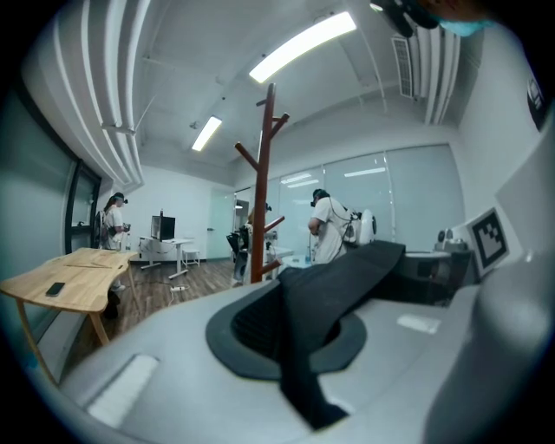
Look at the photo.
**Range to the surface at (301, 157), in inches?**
Approximately 110.4 in.

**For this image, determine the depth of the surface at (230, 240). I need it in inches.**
Estimated at 117.2 in.

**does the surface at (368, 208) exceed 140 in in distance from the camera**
no

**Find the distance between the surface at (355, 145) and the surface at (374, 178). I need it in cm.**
Straight line: 73.8 cm.

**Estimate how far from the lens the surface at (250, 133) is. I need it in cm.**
About 297.4 cm from the camera.

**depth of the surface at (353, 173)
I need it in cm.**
I'd say 207.6 cm.

